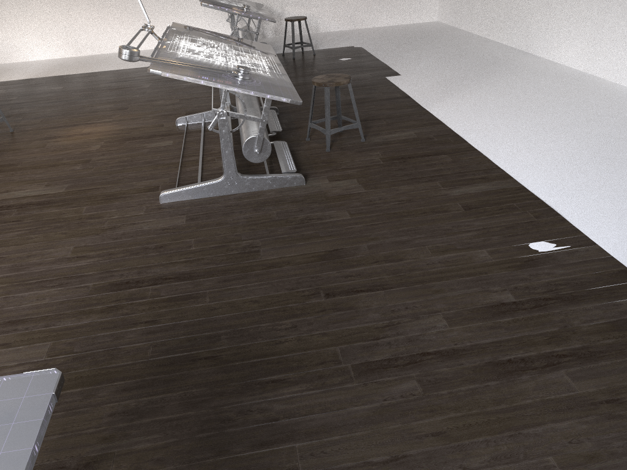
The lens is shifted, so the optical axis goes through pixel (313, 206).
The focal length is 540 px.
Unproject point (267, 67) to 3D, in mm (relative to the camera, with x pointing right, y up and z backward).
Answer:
(-340, 1036, -4039)

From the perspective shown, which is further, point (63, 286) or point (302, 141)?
point (302, 141)

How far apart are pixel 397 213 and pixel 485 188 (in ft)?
2.18

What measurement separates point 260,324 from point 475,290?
3.28 ft

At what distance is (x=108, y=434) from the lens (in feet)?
6.26

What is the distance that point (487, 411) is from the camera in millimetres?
1886

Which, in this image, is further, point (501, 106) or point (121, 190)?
point (501, 106)

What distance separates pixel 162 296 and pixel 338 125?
8.13 feet

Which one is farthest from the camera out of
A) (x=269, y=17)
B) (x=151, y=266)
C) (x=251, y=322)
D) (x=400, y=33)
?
(x=400, y=33)

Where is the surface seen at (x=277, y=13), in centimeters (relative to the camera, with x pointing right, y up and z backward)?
(-61, 330, -925)

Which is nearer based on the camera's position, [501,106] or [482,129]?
[482,129]

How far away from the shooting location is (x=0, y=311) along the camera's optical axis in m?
2.62

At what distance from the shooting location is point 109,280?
9.20ft

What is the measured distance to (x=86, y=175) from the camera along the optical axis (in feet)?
13.6

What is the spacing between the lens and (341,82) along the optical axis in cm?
412

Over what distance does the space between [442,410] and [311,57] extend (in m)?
6.38

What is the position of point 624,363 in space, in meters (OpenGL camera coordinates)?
(1.17, -0.59, -2.05)

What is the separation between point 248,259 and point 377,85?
11.8ft

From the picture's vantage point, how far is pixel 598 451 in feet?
5.64

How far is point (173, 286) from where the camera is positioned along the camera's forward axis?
2713 millimetres

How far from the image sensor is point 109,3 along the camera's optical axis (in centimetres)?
877

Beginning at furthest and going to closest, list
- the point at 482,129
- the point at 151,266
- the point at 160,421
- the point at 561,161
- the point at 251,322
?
the point at 482,129 → the point at 561,161 → the point at 151,266 → the point at 251,322 → the point at 160,421

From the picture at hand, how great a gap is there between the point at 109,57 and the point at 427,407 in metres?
8.32
